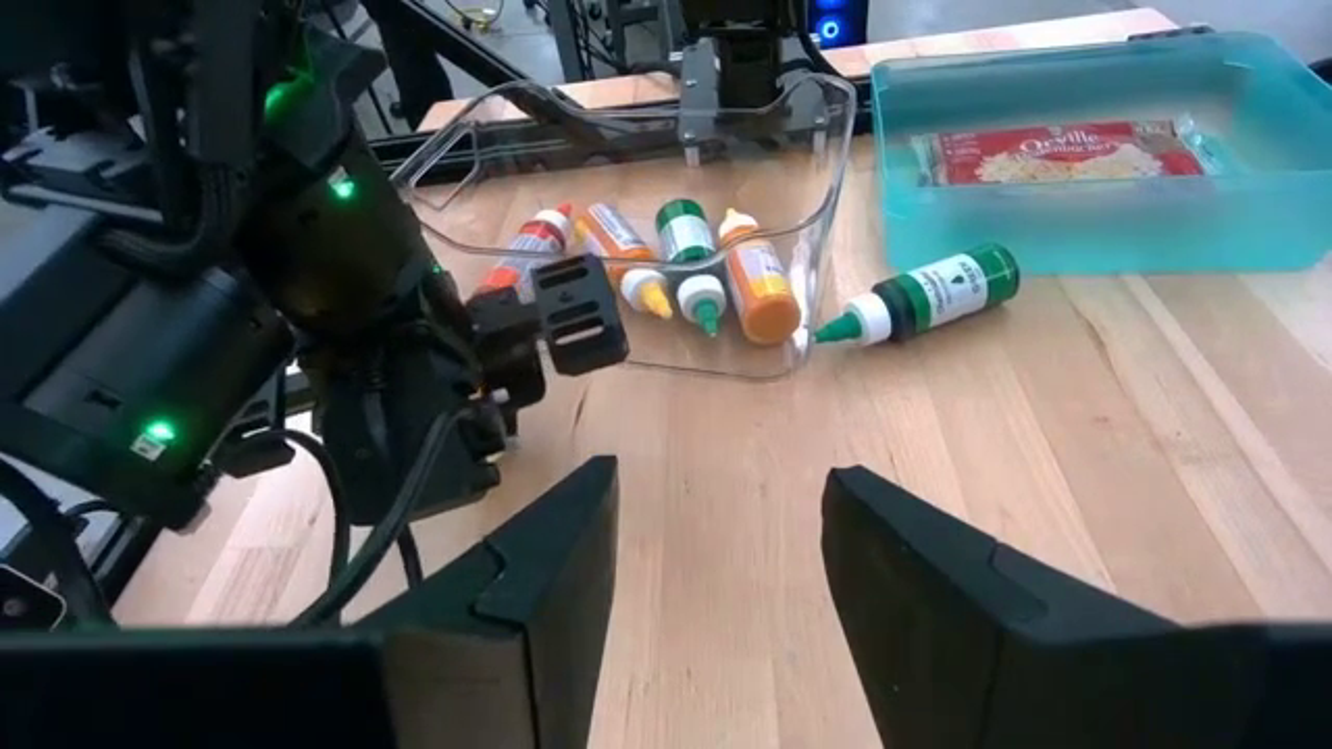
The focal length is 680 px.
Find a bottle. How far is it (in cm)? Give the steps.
Location: (964, 283)
Edges: (816, 339), (1017, 264)
Size in the image = sqrt((1017 - 816)^2 + (339 - 264)^2) = 215 px
Real size: about 12.1 cm
Depth = focal length * real size / size in the image = 680 * 12.1 / 215 = 38.3 cm
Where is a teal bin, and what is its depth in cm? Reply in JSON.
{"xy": [1237, 219], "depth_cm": 36.4}
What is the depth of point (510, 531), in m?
0.08
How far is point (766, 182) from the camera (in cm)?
53.5
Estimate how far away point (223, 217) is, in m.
0.17
